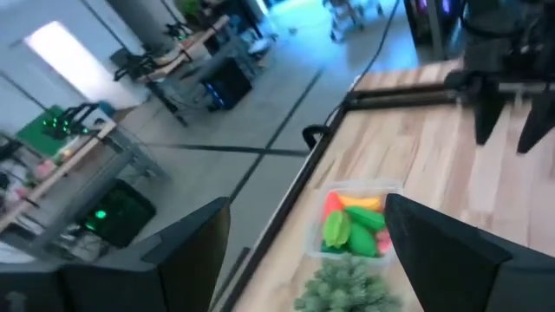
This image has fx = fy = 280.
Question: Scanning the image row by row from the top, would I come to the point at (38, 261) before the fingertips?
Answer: No.

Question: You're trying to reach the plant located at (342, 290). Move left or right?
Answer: Going by the photo, right.

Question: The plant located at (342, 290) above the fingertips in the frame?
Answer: No.

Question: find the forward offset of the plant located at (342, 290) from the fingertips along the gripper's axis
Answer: About 18.3 cm.

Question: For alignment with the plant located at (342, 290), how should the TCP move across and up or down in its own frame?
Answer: Move the gripper 6.8 cm to the right and 22.6 cm down.

